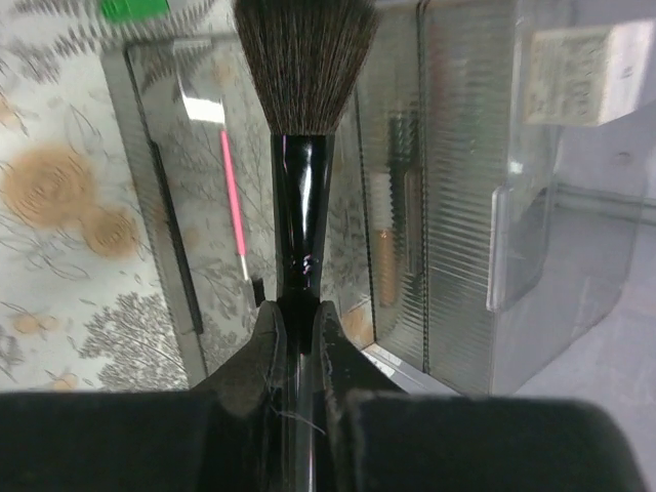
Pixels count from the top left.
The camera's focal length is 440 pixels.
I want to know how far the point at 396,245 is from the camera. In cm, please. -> From the look of it, the point at 396,245 is 29.5cm from the camera.
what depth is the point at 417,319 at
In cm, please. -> From the lens, the point at 417,319 is about 30.7cm away.
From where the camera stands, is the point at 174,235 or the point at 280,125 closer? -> Between the point at 174,235 and the point at 280,125, the one that comes first in depth is the point at 280,125.
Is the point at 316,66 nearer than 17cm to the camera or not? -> Yes.
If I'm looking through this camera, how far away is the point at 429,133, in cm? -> The z-distance from the camera to the point at 429,133 is 24.1cm.
